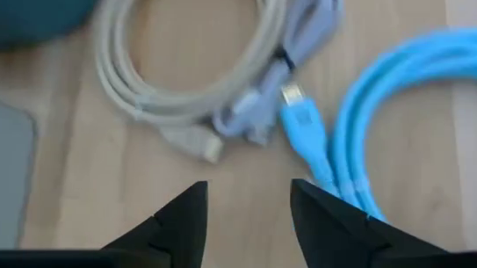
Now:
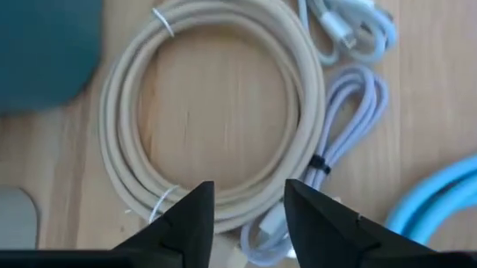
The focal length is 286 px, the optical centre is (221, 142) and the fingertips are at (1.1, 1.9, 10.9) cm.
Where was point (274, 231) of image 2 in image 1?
[242, 112]
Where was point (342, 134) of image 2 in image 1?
[301, 33]
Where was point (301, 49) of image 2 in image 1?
out of view
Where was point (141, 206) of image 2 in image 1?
[130, 105]
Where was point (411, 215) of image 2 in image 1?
[354, 98]
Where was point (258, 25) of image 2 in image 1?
out of view
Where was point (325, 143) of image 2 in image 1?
[288, 43]
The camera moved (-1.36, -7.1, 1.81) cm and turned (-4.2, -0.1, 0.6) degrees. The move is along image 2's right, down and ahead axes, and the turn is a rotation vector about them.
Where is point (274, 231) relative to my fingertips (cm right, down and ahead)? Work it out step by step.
In image 1: (242, 112)
Lens distortion: small
Corrected for the turn = (242, 112) rotated by (4.2, 0.1, -0.6) degrees = (242, 90)
Parallax in y = 90 - 231 = -141 px
Pixels from centre = 90 - 142 = -52 px
Depth = (focal length * move down - pixels from centre * move ahead) / parallax = (286 * (-7.1) - (-52) * 1.81) / (-141) = (-2030.6 - (-94.12)) / (-141) = -1936.48 / (-141) = 13.7 cm
Right of the camera = (x - centre x) * depth / focal length = (274 - 221) * 13.7 / 286 = 2.5 cm
Down from the camera = (y - centre y) * depth / focal length = (231 - 142) * 13.7 / 286 = 4.3 cm
From the fingertips = (right, down, depth) - fingertips = (2.5, 4.3, 13.7) - (1.1, 1.9, 10.9) = (1.4, 2.4, 2.8) cm
Between the fingers? no
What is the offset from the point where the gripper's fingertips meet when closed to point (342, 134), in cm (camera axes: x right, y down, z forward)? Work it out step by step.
In image 1: (301, 33)
Lens distortion: small
Corrected for the turn = (301, 33) rotated by (4.2, 0.1, -0.6) degrees = (303, 7)
Parallax in y = 7 - 134 = -127 px
Pixels from centre = 7 - 142 = -135 px
Depth = (focal length * move down - pixels from centre * move ahead) / parallax = (286 * (-7.1) - (-135) * 1.81) / (-127) = (-2030.6 - (-244.35)) / (-127) = -1786.25 / (-127) = 14.1 cm
Right of the camera = (x - centre x) * depth / focal length = (342 - 221) * 14.1 / 286 = 6.0 cm
Down from the camera = (y - centre y) * depth / focal length = (134 - 142) * 14.1 / 286 = -0.4 cm
From the fingertips = (right, down, depth) - fingertips = (6.0, -0.4, 14.1) - (1.1, 1.9, 10.9) = (4.9, -2.3, 3.2) cm
Between the fingers? no
